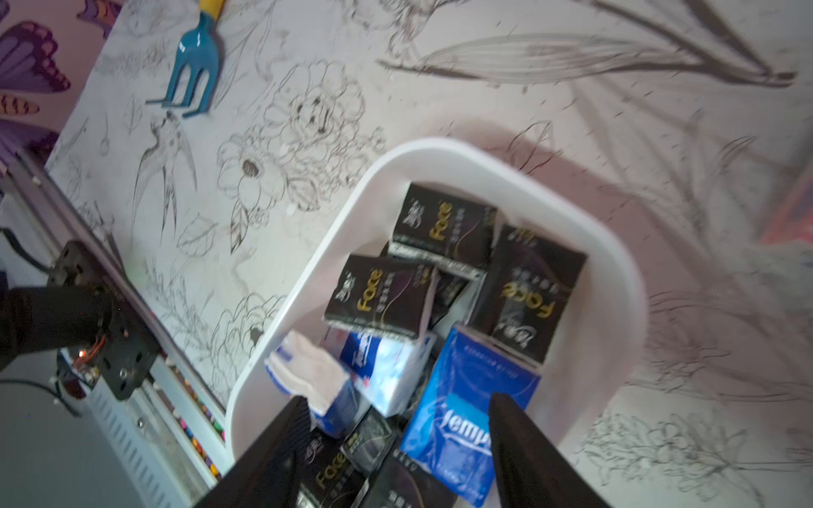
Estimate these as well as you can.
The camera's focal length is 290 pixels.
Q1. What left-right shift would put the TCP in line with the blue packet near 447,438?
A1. 0.025m right

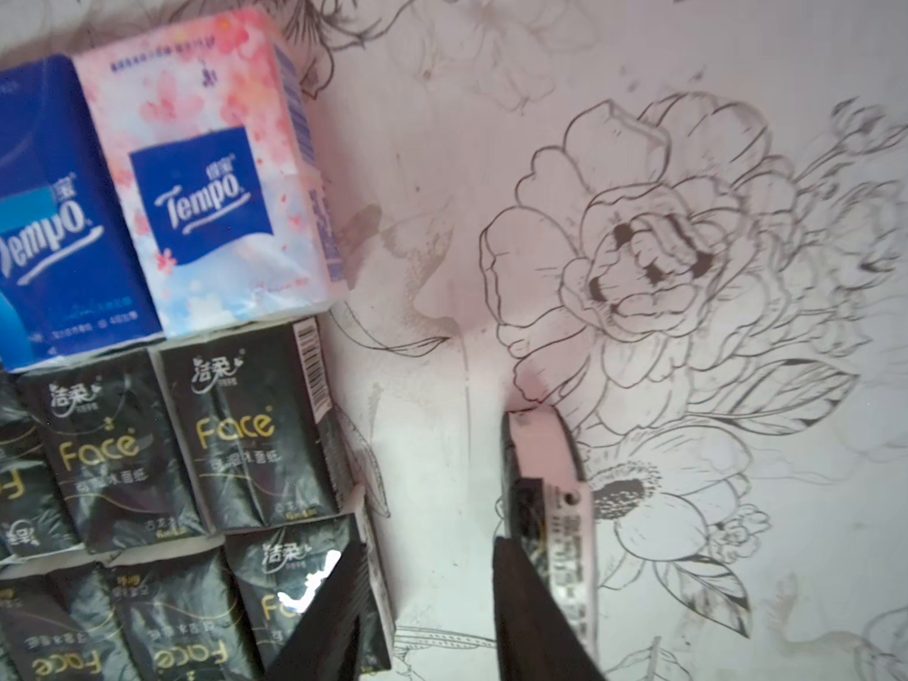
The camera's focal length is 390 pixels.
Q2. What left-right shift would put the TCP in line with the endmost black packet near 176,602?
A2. 0.091m left

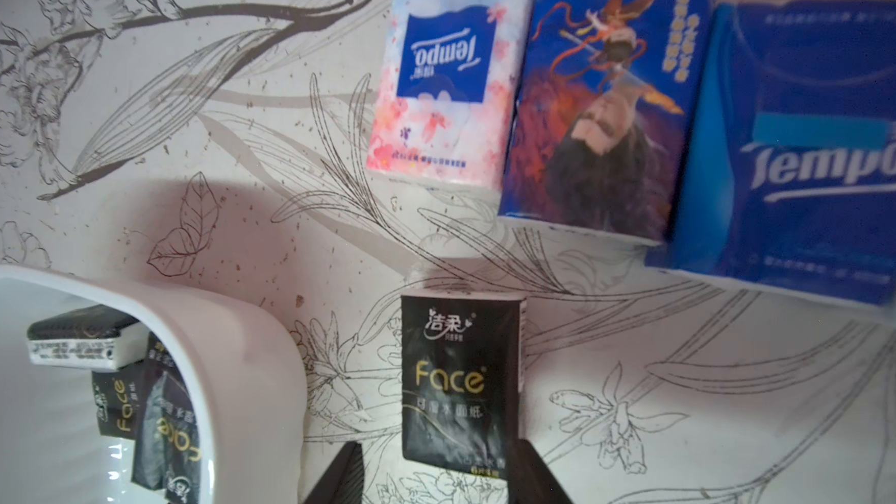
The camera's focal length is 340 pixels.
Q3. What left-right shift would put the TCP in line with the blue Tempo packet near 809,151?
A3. 0.098m right

